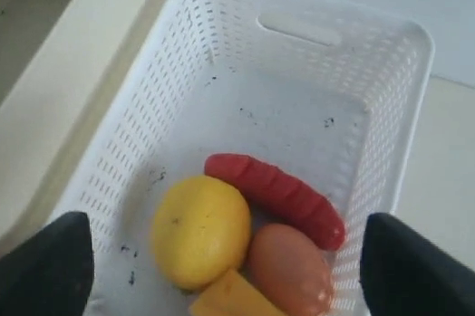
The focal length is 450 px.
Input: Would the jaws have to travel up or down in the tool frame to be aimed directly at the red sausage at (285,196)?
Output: down
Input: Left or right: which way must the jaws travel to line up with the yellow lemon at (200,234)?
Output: left
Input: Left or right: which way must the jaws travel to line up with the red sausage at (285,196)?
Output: right
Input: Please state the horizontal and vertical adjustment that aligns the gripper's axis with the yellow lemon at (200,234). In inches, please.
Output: left: 0.5 in, then down: 2.5 in
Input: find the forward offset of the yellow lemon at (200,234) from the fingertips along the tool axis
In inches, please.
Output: approx. 3.8 in
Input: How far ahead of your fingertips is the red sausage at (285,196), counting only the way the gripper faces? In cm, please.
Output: approx. 13.1 cm
